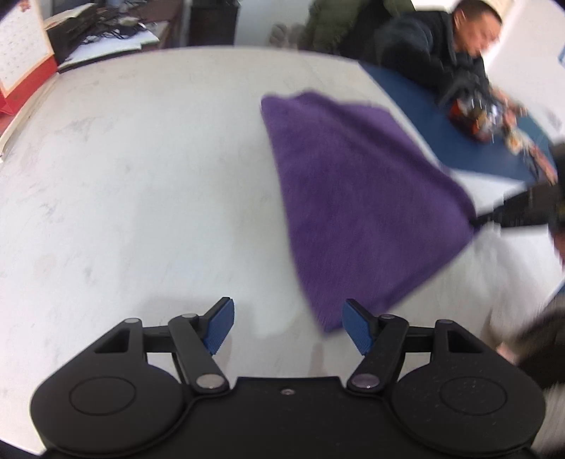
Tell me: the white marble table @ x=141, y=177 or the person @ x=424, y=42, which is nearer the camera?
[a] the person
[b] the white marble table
b
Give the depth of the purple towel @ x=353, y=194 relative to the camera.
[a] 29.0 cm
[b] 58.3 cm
a
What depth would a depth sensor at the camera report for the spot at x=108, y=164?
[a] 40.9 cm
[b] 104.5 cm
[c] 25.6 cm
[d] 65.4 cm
c
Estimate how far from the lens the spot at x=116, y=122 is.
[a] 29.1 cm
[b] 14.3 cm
a
